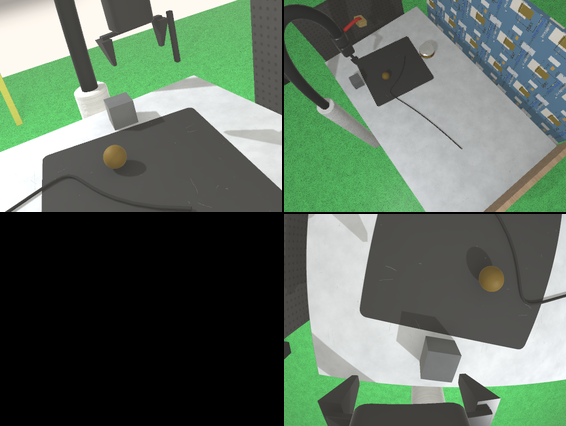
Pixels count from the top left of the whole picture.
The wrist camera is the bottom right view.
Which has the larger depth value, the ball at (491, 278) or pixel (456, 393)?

Pixel (456, 393)

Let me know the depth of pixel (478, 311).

303 mm

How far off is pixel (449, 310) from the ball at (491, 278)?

87 mm

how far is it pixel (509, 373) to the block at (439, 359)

194 mm

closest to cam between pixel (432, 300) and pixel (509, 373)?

Pixel (432, 300)

